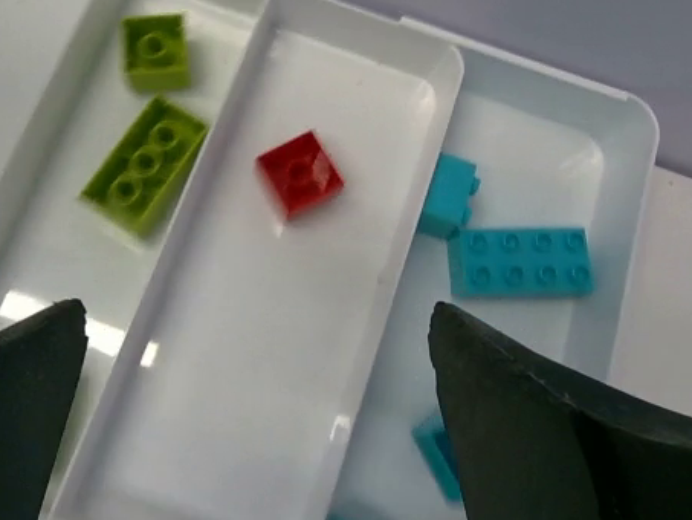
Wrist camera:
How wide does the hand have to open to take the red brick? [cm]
3 cm
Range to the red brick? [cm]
29 cm
